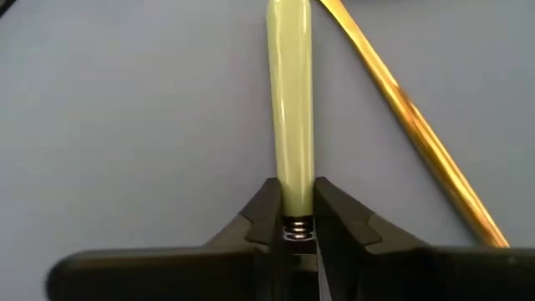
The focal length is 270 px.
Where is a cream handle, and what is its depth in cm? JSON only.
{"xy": [288, 37], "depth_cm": 10.4}
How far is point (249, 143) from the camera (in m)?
0.115
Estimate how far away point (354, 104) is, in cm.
11.7
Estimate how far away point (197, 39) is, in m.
0.125
